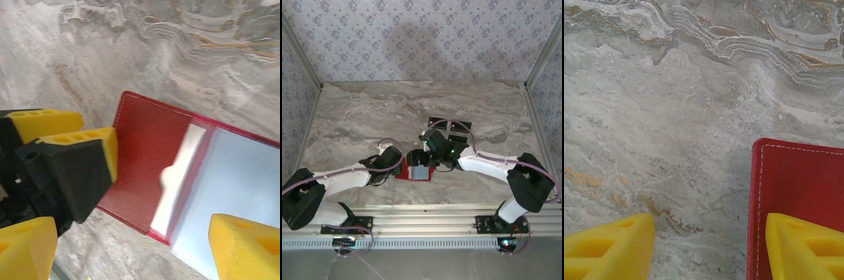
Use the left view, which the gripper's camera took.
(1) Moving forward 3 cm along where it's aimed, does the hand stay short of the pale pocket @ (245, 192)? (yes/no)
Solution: Yes.
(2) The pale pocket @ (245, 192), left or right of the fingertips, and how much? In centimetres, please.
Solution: 7.6 cm to the right.
